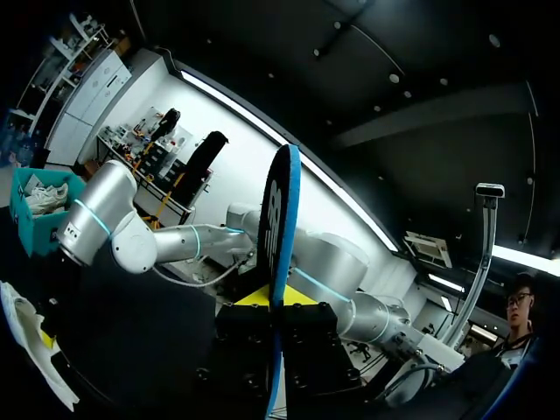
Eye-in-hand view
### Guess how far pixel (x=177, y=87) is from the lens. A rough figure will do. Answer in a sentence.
Seen from the camera, pixel (x=177, y=87) lies at a depth of 8 ft.

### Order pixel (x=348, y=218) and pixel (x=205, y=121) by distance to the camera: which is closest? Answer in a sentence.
Between pixel (x=348, y=218) and pixel (x=205, y=121), the lens is nearest to pixel (x=205, y=121).

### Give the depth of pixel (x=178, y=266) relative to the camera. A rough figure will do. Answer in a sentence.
The distance from the camera to pixel (x=178, y=266) is 8 ft.

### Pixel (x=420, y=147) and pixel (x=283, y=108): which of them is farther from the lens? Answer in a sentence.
Of pixel (x=420, y=147) and pixel (x=283, y=108), the one sitting further away is pixel (x=283, y=108).

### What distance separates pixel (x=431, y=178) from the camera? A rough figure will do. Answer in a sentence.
The image puts pixel (x=431, y=178) at a depth of 7 ft.

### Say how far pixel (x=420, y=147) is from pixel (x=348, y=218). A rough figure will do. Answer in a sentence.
The estimated distance from pixel (x=348, y=218) to pixel (x=420, y=147) is 7 ft.

